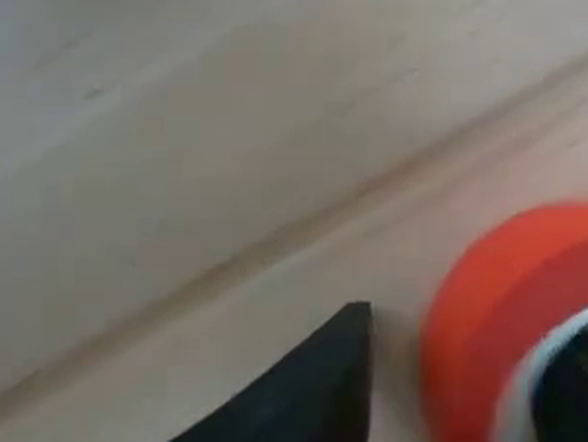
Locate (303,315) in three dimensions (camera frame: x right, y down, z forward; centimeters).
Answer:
(0.2, 1.5, 9.9)

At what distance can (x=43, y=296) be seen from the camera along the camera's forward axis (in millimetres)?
101

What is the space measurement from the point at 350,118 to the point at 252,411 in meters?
0.044

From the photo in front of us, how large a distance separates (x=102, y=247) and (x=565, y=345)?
0.069 m

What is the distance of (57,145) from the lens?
9.6 cm

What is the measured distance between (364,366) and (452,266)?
0.021 m

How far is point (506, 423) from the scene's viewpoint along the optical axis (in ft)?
0.271

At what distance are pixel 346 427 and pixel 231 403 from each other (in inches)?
0.65

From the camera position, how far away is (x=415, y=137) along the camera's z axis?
0.304 ft

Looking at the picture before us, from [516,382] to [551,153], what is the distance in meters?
0.035

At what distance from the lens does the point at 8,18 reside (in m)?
0.094

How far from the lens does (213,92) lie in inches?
3.68

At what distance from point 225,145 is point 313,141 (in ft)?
0.042

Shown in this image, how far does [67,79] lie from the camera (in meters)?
0.095

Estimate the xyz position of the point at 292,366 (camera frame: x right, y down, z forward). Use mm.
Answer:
(0, 19, 82)

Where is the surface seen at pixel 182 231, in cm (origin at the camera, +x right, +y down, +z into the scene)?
(-1.6, 0.2, 9.8)

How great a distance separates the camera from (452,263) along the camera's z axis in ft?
0.314

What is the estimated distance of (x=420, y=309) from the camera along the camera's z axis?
0.097 meters
